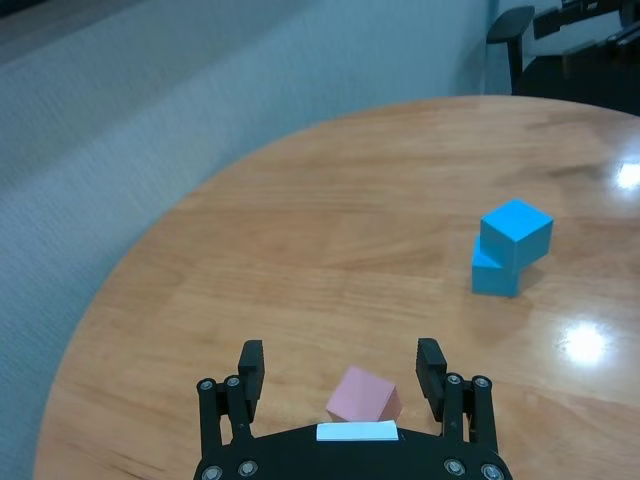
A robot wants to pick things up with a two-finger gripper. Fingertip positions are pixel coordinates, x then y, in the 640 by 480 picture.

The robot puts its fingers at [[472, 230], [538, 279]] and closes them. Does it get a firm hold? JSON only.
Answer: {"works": true}

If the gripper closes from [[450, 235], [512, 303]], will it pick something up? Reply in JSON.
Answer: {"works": false, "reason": "slips"}

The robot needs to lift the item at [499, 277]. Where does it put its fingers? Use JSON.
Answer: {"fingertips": [[456, 251], [568, 256]]}

